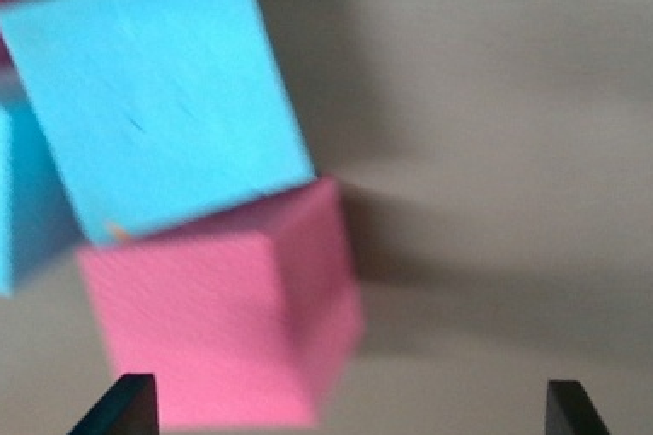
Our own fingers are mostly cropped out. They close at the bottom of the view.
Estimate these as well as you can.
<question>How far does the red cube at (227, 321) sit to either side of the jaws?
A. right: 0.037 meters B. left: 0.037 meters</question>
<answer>B. left: 0.037 meters</answer>
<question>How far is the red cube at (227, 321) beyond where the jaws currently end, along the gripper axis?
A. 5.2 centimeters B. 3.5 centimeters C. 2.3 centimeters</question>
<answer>C. 2.3 centimeters</answer>
